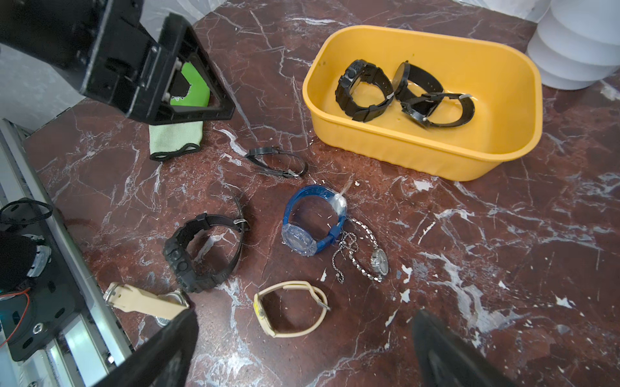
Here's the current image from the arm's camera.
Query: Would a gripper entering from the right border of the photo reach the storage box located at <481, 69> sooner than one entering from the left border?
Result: yes
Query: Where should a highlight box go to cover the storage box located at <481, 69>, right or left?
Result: right
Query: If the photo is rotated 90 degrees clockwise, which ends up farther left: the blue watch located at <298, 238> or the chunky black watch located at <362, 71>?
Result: the blue watch
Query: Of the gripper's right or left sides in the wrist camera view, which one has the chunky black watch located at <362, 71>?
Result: right
